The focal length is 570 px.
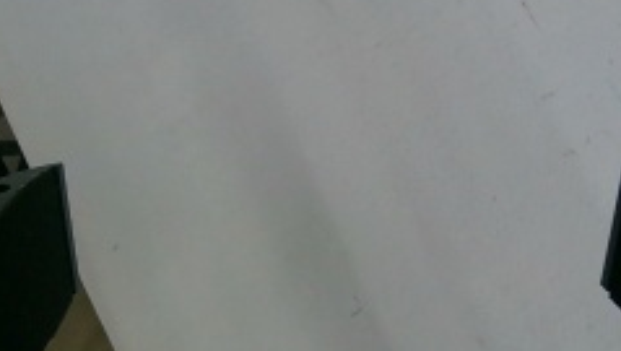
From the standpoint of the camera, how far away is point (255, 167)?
25.5 cm

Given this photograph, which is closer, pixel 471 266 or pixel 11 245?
pixel 11 245

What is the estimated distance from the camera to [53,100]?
255mm

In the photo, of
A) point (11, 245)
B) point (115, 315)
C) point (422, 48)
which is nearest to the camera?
point (11, 245)

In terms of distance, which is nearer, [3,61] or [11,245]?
[11,245]

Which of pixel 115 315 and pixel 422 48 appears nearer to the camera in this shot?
pixel 115 315

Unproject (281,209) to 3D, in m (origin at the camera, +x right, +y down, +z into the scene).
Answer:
(-0.013, 0.015, 0.253)

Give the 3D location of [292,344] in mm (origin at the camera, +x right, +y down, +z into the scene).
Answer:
(-8, 72, 245)

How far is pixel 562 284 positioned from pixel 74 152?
22.4 cm

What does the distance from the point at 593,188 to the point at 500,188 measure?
0.042 metres

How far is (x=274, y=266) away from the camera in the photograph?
24.9 cm

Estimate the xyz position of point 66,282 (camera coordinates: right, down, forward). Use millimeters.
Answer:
(-43, 19, 98)

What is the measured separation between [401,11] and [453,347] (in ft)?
0.500

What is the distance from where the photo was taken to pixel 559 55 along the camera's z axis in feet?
0.873

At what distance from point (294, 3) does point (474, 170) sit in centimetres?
11.3

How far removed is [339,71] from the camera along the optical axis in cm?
26.2

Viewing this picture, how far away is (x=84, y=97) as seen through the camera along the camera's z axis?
10.08 inches

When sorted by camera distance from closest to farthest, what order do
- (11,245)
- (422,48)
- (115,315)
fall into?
(11,245), (115,315), (422,48)

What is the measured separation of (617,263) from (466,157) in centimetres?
16.1

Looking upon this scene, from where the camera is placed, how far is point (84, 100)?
25.6 cm

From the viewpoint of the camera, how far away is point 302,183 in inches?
10.02

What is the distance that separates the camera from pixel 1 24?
260mm

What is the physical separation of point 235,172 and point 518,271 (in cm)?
13.1
